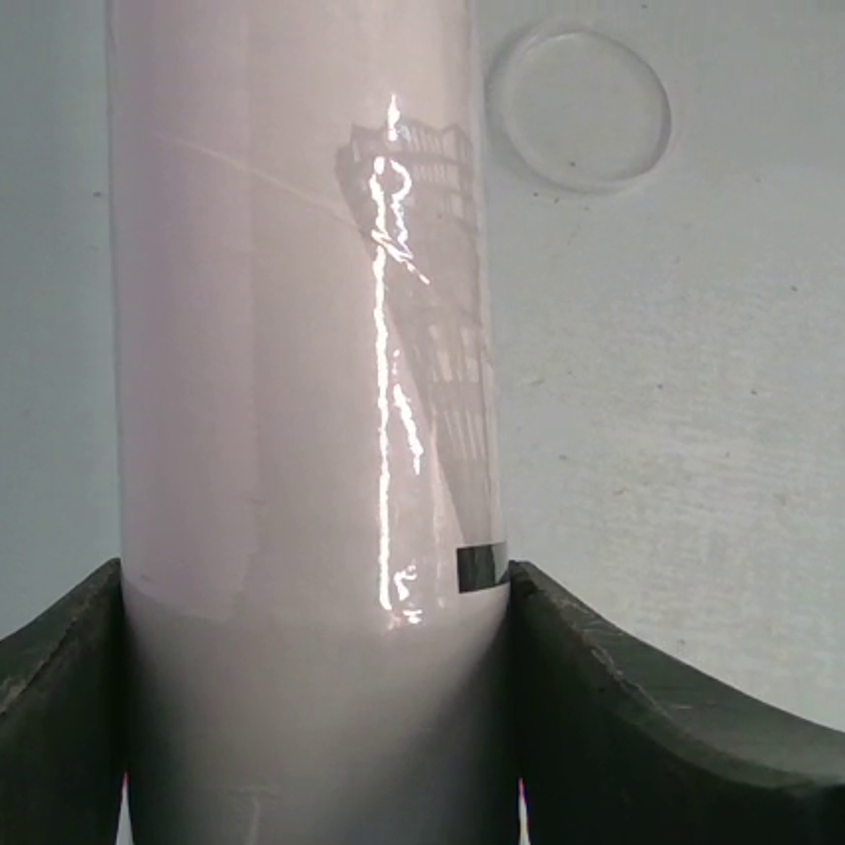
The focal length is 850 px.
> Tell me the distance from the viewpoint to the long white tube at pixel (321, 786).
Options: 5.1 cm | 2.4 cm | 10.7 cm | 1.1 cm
10.7 cm
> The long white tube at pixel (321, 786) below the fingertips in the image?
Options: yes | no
yes
